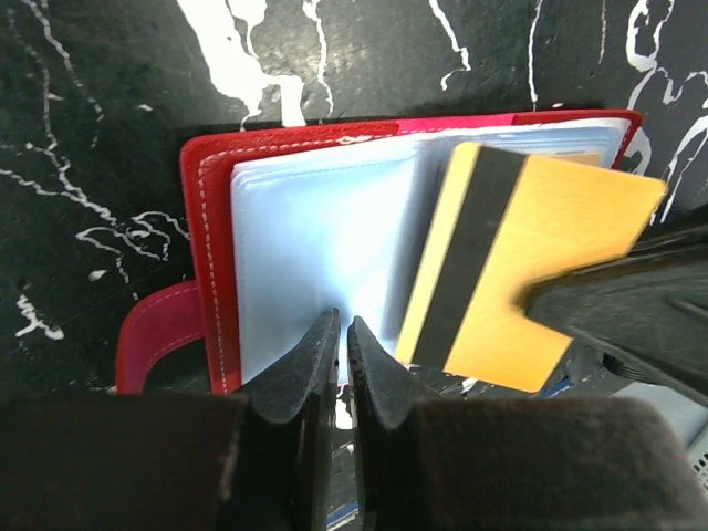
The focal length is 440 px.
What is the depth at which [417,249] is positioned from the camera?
148mm

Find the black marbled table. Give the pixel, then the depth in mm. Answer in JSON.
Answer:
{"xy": [100, 100], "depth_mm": 89}

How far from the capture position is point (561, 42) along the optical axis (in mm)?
132

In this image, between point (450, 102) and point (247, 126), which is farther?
point (450, 102)

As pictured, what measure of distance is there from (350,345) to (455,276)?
0.039m

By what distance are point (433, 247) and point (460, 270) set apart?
0.011 meters

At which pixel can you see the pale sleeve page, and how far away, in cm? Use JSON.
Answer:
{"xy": [321, 232], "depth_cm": 12.6}

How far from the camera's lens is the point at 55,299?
0.108 metres

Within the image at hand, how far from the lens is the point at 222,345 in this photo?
5.26 inches

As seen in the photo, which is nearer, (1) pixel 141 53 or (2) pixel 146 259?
(1) pixel 141 53

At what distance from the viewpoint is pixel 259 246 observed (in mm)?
119

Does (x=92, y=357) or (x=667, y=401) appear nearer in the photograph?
(x=92, y=357)

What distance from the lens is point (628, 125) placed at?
15.7cm

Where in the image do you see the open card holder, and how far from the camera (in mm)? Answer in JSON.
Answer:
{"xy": [205, 221], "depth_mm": 109}

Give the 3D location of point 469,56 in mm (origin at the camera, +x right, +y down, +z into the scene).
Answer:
(35, -59, 121)

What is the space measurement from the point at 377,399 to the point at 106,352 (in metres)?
0.087

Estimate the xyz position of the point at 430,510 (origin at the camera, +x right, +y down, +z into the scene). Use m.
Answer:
(0.006, 0.017, 0.030)

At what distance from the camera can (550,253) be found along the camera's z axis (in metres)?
0.122

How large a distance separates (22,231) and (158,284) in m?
0.033

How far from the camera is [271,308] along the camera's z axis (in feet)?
0.437
